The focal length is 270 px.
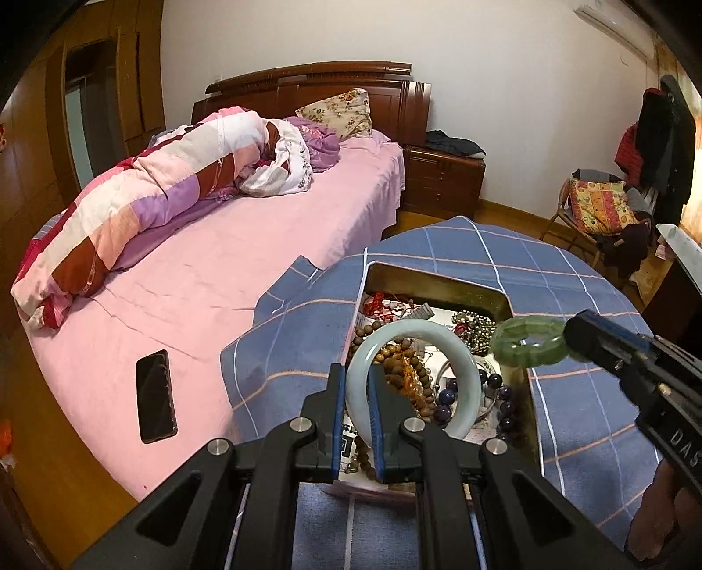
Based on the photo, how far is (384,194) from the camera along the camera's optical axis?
111.8 centimetres

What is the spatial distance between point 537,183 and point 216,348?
7.719 ft

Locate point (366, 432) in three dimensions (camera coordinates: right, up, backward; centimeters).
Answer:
(0.6, -5.8, -11.0)

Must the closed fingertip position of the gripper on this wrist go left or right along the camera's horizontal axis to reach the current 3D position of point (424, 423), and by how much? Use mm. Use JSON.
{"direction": "right", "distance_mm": 23}

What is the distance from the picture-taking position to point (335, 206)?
81.7cm

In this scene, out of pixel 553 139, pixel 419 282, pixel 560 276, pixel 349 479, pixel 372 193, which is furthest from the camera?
pixel 553 139

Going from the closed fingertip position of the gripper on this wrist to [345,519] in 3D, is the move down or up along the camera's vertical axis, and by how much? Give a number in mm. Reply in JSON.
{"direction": "down", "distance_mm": 105}

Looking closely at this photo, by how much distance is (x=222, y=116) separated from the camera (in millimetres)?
694

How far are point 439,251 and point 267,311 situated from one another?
0.295m

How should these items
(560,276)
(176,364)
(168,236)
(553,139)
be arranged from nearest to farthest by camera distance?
(560,276) → (176,364) → (168,236) → (553,139)

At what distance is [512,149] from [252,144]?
1.838 m

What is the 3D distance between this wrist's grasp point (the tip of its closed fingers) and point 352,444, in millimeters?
73

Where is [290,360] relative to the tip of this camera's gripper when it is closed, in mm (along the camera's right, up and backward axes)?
(-56, -17, -102)

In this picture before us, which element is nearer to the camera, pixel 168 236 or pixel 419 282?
pixel 419 282

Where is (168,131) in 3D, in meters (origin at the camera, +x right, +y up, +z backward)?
(-1.002, 0.930, -0.981)

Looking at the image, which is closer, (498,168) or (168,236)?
(168,236)

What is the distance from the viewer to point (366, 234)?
2.955 feet

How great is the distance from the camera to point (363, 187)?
3.134 ft

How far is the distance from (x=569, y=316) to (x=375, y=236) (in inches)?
32.25

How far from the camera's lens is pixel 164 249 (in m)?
0.626

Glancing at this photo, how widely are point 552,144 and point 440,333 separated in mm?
2305

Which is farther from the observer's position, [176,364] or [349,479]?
[176,364]

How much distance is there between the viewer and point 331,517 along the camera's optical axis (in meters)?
0.133

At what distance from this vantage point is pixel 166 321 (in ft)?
1.451

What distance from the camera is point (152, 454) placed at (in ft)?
0.872

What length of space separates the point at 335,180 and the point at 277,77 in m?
1.439

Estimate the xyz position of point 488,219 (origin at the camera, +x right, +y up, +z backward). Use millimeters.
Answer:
(1027, 635, -1813)
